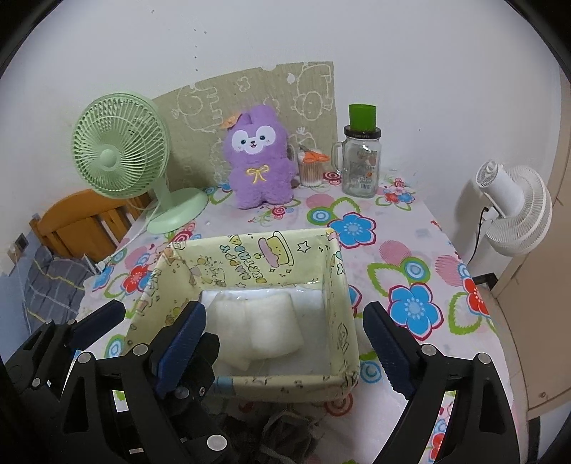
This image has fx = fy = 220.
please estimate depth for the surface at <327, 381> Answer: 0.116 m
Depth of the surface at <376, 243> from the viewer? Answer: 0.329 m
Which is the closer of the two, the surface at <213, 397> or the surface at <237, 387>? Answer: the surface at <237, 387>
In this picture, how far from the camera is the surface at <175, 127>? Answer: 0.450 m
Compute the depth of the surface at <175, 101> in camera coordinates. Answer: 0.402 m
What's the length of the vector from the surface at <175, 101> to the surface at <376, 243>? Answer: 0.542 m
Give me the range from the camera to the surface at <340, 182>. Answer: 0.484 m
